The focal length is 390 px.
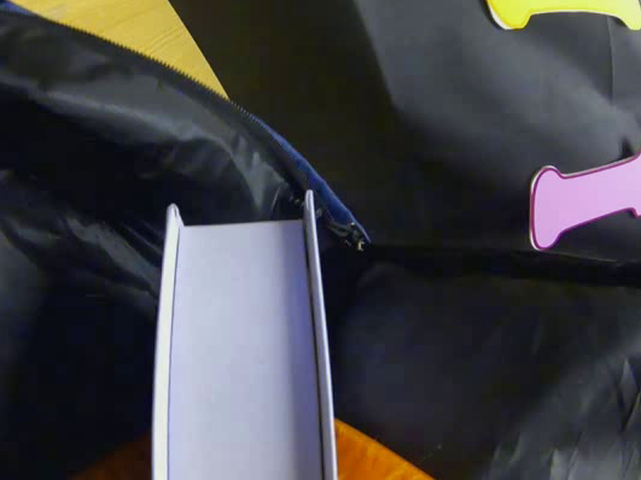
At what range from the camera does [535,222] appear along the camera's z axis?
1.740 feet

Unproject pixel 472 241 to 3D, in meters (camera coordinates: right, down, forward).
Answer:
(0.246, 0.000, 0.587)

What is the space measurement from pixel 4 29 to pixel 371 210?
499 millimetres

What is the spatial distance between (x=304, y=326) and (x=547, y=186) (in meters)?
0.530

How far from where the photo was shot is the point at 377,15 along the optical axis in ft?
1.107

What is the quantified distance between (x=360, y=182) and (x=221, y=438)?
461mm

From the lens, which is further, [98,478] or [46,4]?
[46,4]

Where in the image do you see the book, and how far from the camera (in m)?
(240, 427), 0.078 m

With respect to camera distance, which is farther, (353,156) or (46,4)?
(353,156)

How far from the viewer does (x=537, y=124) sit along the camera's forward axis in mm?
431

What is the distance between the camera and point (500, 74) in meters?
0.386

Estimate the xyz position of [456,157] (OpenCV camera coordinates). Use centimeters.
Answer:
(18.0, -12.2, 47.2)

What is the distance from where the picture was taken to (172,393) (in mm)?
81

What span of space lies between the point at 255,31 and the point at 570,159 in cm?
45.6

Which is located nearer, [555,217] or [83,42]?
[83,42]

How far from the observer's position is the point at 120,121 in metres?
0.099

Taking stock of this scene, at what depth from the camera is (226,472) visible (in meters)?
0.071

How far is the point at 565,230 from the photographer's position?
53.5 cm
